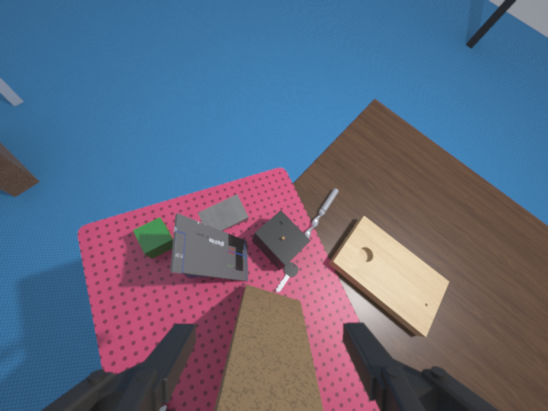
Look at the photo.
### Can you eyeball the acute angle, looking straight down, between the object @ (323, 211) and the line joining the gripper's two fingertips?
56 degrees.

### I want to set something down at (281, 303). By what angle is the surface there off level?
58 degrees.

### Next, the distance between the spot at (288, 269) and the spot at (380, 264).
17.1 centimetres.

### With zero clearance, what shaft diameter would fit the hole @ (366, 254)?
2.8 centimetres.

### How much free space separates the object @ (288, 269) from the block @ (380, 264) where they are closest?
5.9 centimetres.

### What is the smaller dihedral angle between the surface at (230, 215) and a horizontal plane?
12 degrees.

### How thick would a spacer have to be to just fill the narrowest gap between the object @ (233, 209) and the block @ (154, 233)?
5.4 centimetres.

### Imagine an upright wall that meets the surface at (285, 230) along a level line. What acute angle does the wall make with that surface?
90 degrees.

